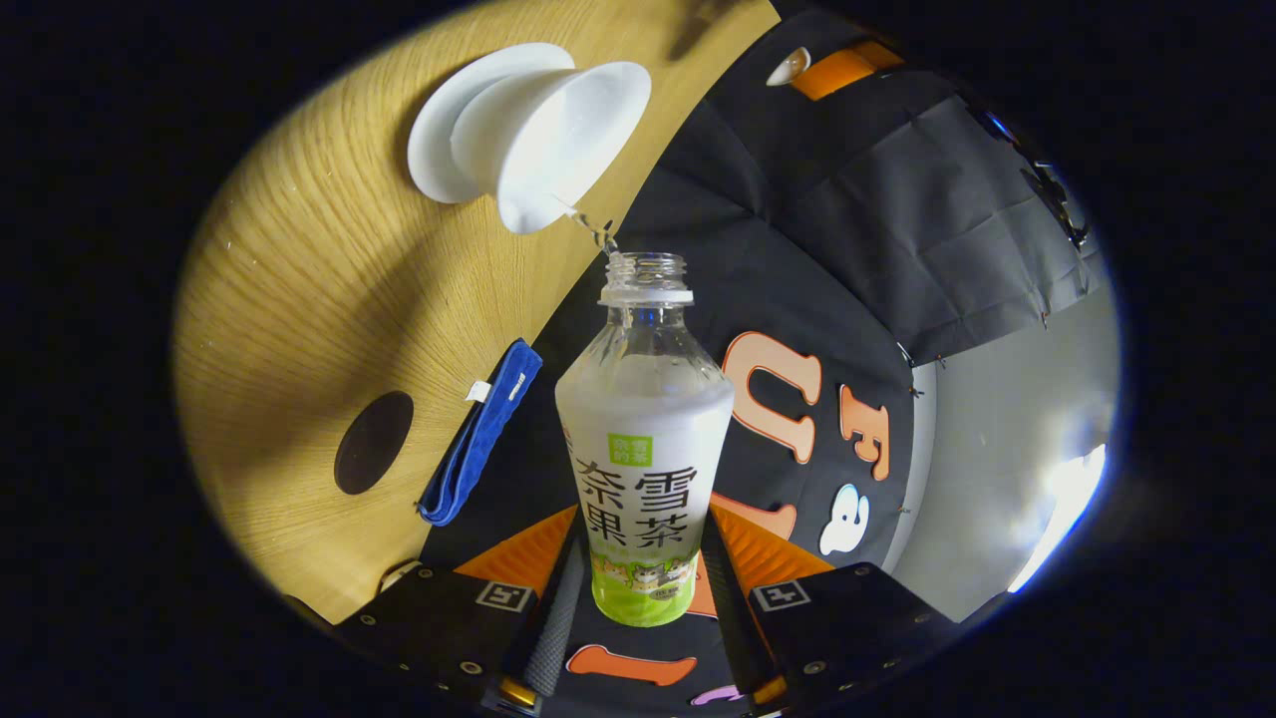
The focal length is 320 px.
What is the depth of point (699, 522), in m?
0.103
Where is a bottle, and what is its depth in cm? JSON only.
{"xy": [644, 392], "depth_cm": 8.3}
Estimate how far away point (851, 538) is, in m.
0.675
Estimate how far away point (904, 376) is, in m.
1.062
